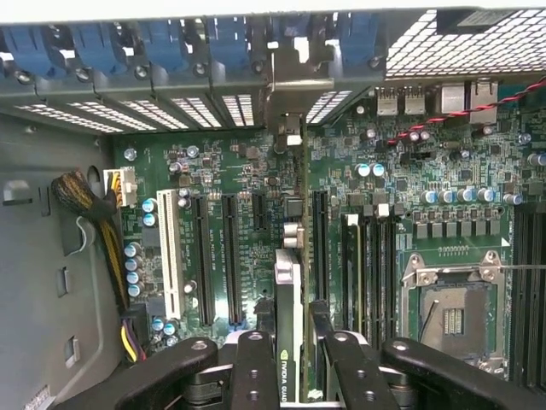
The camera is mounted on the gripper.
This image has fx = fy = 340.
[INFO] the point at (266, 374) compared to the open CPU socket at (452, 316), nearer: The point at (266, 374).
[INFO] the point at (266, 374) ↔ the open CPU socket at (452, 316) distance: 20.9 centimetres.
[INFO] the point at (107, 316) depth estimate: 21.9 centimetres.
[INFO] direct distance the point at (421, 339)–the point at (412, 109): 16.0 centimetres.
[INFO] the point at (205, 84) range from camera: 12.1 centimetres.
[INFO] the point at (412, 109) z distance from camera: 21.4 centimetres.
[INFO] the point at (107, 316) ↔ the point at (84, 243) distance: 6.1 centimetres.
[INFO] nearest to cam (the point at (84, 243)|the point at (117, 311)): The point at (84, 243).
